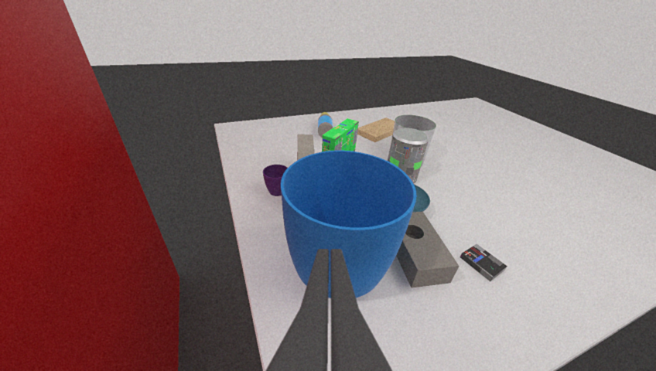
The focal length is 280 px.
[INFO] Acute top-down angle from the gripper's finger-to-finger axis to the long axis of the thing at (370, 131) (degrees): 43
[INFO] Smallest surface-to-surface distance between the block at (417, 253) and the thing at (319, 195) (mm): 15
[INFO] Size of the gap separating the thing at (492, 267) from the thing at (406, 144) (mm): 188
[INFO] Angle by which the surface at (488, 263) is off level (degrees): 0
